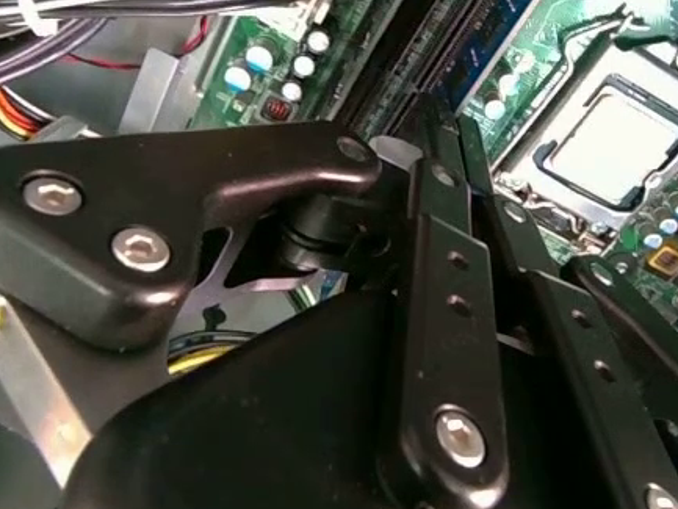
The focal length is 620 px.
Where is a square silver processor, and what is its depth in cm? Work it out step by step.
Location: (622, 126)
Endpoints: (557, 204), (669, 66)
Apparent span = √((669 - 557)² + (204 - 66)²) = 178 px
True span ≈ 5.5 cm
Depth = focal length × true span / apparent span = 620 × 5.5 / 178 = 19.2 cm
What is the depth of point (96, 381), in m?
0.069
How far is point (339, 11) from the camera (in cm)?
17.3
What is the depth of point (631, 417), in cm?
8.0
